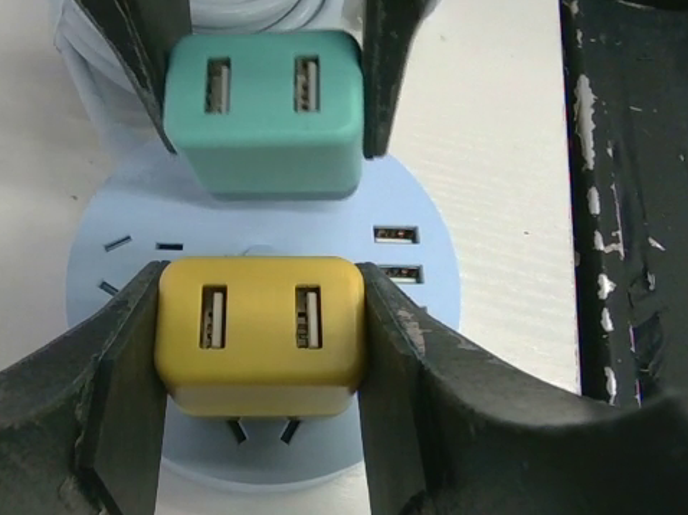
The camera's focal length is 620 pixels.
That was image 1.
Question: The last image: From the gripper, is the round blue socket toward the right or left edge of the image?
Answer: Left

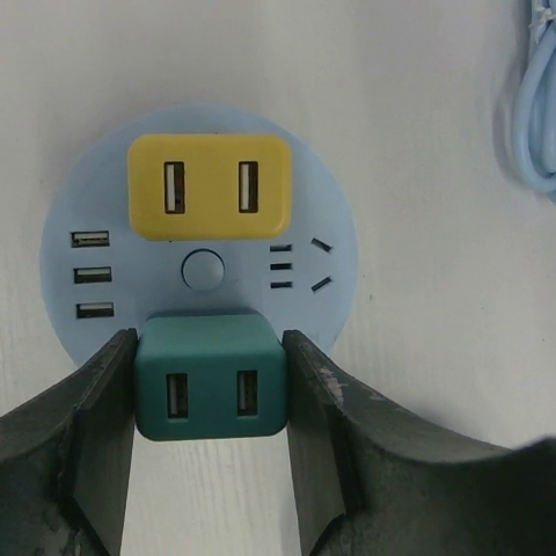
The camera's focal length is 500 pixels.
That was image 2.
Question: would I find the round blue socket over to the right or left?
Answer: Left

